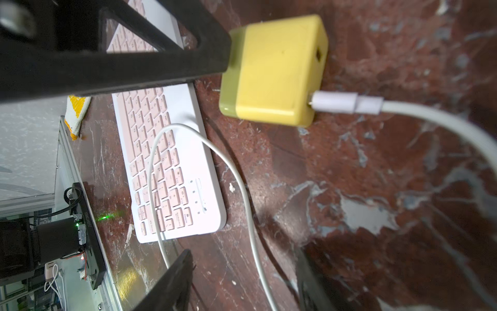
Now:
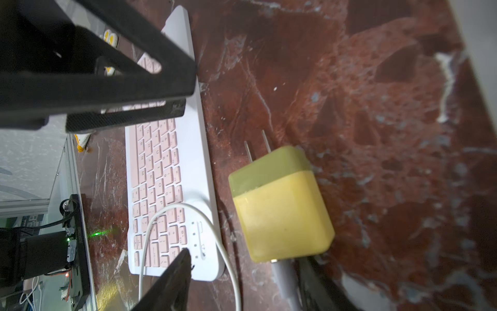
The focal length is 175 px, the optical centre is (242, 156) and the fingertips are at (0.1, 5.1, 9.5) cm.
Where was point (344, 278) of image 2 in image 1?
[343, 201]
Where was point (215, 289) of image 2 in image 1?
[219, 240]
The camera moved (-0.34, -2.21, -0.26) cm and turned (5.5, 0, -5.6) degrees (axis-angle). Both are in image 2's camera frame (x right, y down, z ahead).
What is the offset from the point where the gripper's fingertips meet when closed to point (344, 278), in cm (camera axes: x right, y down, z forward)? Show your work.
Match in image 1: (343, 201)
Lens distortion: small, but non-square pixels can throw off triangulation
Depth ~ 8.5 cm
Right of the camera ~ 5.0 cm
Down from the camera ~ 5.5 cm
Offset = (right, down, depth) - fingertips = (5.0, 5.5, 8.5) - (0.1, 5.1, 9.5) = (4.9, 0.4, -1.0) cm
Is that point where the fingertips would close? maybe
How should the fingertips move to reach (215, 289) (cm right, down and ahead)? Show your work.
Match in image 1: (219, 240)
Lens distortion: small, but non-square pixels can throw off triangulation
Depth ~ 13.2 cm
Right of the camera ~ -2.1 cm
Down from the camera ~ 9.3 cm
Offset = (right, down, depth) - fingertips = (-2.1, 9.3, 13.2) - (0.1, 5.1, 9.5) = (-2.2, 4.2, 3.7) cm
Is that point where the fingertips would close? no
